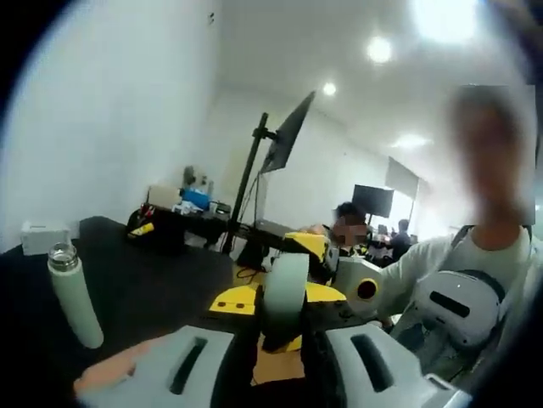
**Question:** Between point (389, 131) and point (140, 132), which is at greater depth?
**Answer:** point (389, 131)

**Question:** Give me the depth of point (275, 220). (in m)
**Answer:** 2.61 metres

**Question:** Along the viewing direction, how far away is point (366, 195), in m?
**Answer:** 2.15 metres

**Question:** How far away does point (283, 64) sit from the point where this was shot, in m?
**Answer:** 1.63 metres

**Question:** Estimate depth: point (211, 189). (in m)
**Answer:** 1.81 metres

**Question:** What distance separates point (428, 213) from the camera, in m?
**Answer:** 3.91 metres

